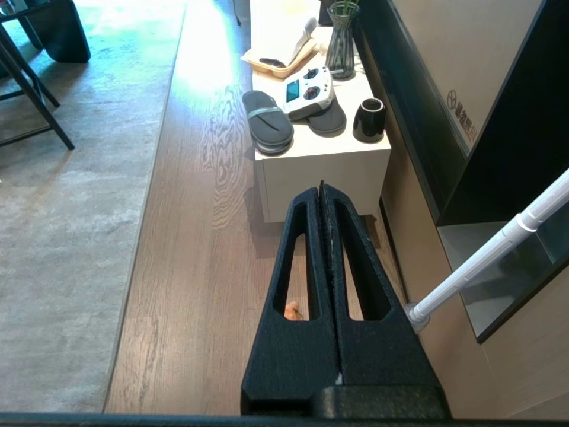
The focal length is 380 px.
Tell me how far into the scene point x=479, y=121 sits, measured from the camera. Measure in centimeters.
73.1

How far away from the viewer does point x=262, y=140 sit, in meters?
1.061

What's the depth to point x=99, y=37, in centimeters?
233.4

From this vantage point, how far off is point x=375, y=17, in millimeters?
1283

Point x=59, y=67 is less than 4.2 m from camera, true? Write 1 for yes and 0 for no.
1

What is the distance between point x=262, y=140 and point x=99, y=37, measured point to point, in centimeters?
190.1

